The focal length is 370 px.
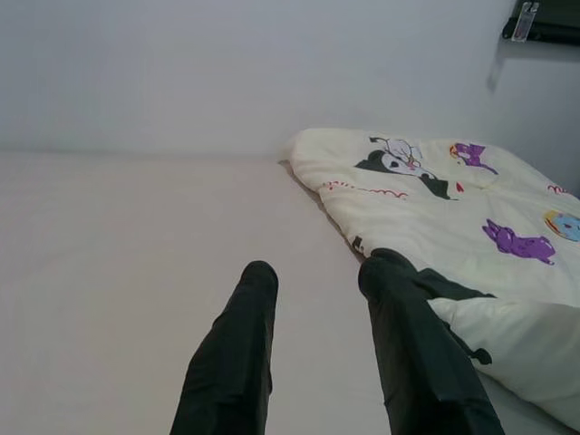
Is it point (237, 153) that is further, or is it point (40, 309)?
point (237, 153)

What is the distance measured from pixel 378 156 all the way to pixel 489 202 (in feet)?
0.804

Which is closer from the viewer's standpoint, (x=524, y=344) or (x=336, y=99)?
(x=524, y=344)

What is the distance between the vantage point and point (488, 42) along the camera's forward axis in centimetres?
90.9

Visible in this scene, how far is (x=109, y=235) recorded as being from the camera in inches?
21.33

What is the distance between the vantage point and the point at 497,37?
910mm

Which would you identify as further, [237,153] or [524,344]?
[237,153]

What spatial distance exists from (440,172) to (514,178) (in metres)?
0.196

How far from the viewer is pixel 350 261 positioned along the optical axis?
55.5 centimetres

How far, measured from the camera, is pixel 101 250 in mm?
509

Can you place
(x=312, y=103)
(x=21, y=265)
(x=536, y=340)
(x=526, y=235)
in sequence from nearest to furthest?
(x=536, y=340), (x=21, y=265), (x=526, y=235), (x=312, y=103)

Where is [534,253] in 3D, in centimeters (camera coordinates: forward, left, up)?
(56.1, -37.0, -5.5)

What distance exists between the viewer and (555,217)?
708mm

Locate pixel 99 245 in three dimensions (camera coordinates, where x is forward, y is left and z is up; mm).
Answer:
(519, 270, -39)

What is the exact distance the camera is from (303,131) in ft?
2.827

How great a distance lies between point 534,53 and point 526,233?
611mm

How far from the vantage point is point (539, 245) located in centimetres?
58.9

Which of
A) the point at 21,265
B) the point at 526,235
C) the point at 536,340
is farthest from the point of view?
the point at 526,235

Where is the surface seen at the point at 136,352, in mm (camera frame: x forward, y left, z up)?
(367, 154, -135)

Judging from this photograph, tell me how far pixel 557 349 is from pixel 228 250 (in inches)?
15.76

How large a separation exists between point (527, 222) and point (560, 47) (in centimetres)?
61.2

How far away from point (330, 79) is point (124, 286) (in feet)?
2.118

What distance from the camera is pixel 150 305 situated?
42.6 cm
